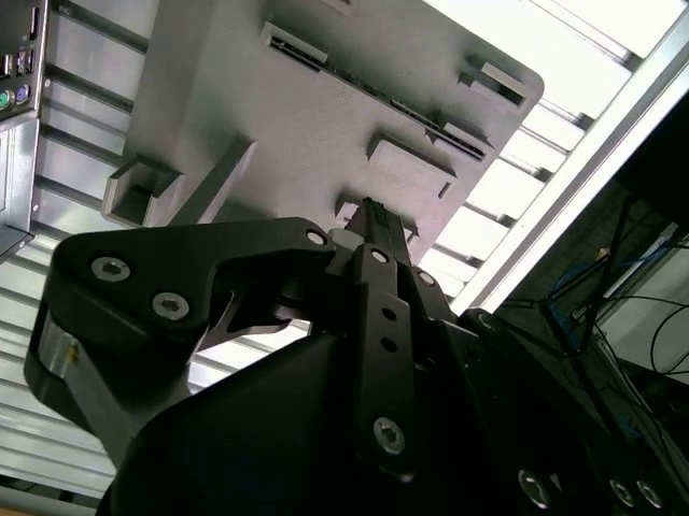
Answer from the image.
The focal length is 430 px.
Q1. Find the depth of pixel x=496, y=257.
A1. 32.2 cm

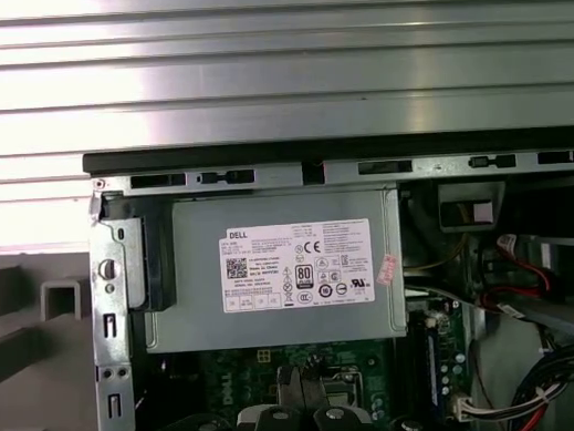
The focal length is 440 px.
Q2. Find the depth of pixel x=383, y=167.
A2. 21.8 cm

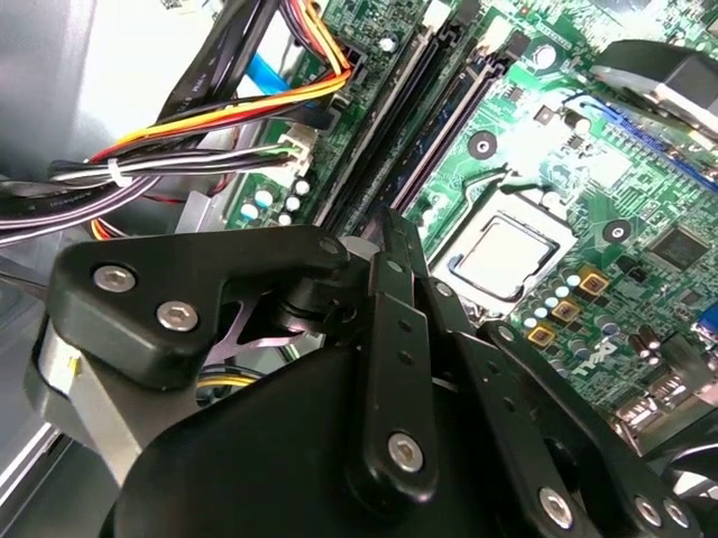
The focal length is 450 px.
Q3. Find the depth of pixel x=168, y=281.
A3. 7.8 cm

